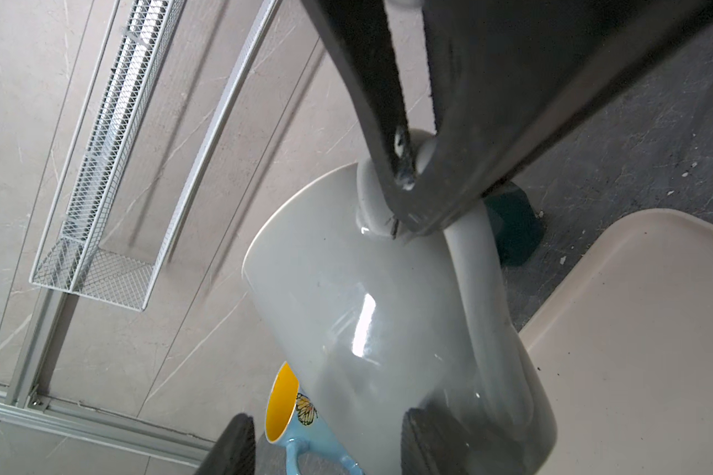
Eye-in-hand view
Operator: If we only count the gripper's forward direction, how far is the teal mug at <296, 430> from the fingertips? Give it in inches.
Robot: 7.4
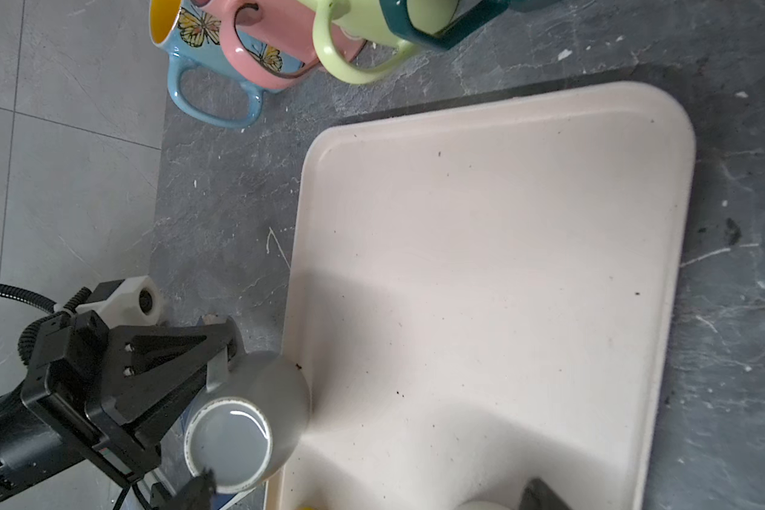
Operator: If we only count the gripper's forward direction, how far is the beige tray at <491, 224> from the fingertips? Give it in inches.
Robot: 6.4
